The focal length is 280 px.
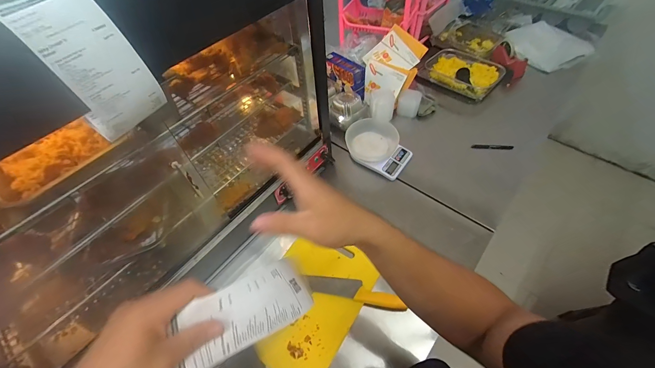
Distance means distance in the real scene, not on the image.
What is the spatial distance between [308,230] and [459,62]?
1.182 metres

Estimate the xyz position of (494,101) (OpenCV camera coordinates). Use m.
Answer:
(0.661, -0.326, 1.116)

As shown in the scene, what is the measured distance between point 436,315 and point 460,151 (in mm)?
1120

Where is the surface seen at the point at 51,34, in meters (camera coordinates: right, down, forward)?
(-0.274, -0.149, 0.280)

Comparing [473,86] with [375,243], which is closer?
[375,243]

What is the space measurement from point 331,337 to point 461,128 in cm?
102.0

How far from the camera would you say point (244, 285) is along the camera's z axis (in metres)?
0.322

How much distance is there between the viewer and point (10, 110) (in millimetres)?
310

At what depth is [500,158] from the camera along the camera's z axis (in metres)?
1.177

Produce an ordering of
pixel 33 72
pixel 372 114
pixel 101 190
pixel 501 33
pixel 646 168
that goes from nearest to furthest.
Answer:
pixel 33 72 → pixel 101 190 → pixel 372 114 → pixel 501 33 → pixel 646 168

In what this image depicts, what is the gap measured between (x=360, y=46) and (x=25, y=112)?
104.5 cm

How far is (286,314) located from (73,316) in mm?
557

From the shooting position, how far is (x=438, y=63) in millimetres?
1242

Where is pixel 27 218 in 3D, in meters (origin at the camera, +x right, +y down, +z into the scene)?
(-0.441, 0.050, 0.414)

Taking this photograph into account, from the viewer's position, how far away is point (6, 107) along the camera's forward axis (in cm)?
30.8

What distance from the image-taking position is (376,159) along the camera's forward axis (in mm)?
934

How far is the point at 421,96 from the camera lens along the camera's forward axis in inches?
40.32

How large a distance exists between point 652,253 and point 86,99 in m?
1.289

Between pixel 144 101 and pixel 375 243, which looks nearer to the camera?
pixel 375 243

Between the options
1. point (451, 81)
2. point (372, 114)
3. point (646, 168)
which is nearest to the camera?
point (372, 114)

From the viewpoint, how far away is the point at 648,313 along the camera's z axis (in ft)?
2.455

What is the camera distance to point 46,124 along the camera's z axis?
1.080 feet

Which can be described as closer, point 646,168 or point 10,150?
point 10,150
